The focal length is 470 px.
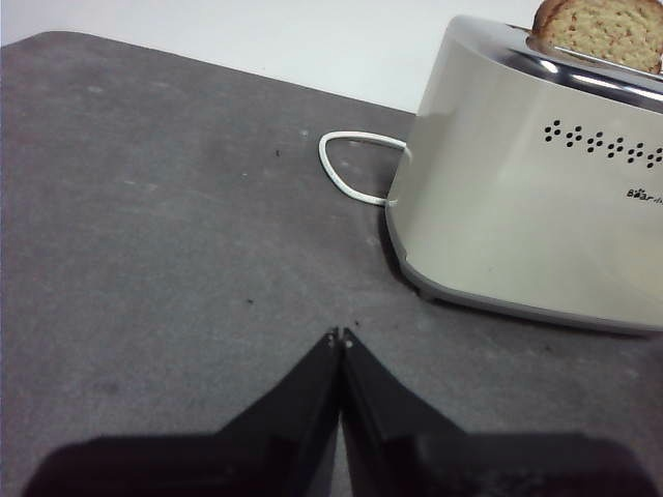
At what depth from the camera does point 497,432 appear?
27.1cm

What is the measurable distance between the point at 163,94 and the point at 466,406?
486mm

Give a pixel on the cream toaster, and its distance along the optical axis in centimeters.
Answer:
(528, 206), 29.5 centimeters

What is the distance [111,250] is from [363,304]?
174 millimetres

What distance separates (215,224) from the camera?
37.0 cm

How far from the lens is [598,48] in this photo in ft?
1.118

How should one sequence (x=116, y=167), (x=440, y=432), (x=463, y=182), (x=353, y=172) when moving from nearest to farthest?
(x=440, y=432) → (x=463, y=182) → (x=116, y=167) → (x=353, y=172)

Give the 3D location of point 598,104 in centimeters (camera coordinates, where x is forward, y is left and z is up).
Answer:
(25.9, -14.2, 7.9)

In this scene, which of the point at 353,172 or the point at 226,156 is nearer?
the point at 226,156

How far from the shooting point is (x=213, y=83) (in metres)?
0.641

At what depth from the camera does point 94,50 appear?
24.82 inches

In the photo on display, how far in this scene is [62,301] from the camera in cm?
26.9

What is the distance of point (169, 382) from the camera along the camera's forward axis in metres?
0.244

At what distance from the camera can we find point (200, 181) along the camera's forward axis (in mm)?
417

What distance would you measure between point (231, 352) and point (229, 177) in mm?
212

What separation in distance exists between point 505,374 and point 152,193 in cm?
30.0

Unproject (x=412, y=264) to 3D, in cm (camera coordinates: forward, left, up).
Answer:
(34.4, -5.4, -1.1)

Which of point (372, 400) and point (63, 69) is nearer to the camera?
point (372, 400)

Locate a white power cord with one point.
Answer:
(334, 175)
